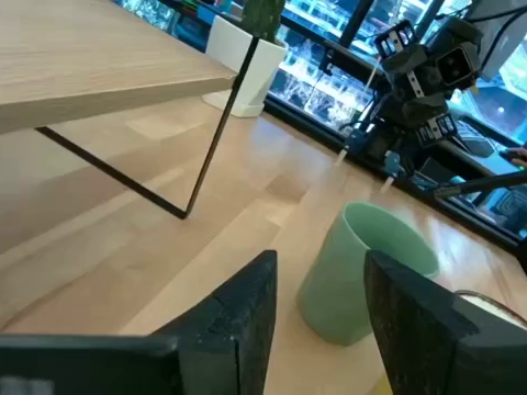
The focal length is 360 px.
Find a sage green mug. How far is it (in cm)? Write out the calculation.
Pixel: (367, 229)
Endpoints: (303, 317), (407, 225)
Span in the image = sqrt((407 - 303)**2 + (317 - 225)**2) = 139 px
Actual span ~ 12.7 cm
Depth = focal length * actual span / span in the image = 360 * 12.7 / 139 = 32.9 cm
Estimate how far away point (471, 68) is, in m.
0.512
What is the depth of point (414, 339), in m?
0.073
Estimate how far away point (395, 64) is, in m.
0.518
